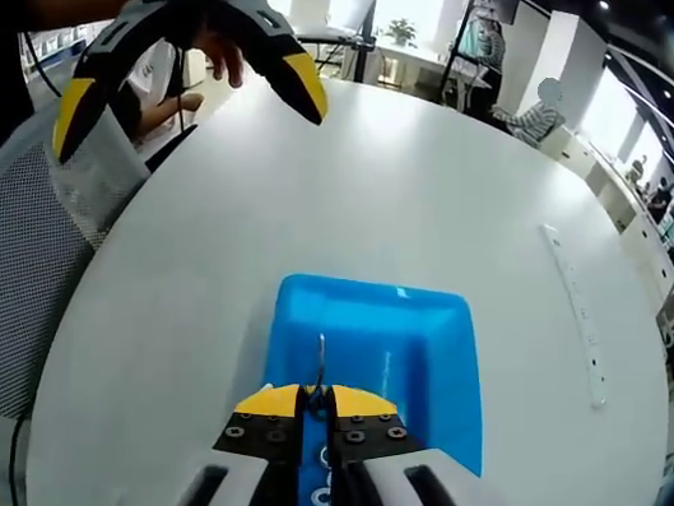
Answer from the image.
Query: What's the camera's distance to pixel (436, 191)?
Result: Pixel (436, 191) sits about 33.4 cm away.
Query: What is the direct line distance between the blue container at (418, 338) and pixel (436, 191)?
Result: ~21.6 cm
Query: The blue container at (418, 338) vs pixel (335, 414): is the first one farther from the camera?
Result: yes
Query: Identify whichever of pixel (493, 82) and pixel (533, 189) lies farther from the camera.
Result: Farther: pixel (493, 82)
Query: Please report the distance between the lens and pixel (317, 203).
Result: Approximately 27.7 cm.
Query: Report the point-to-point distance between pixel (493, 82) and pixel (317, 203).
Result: It comes to 238.5 cm.
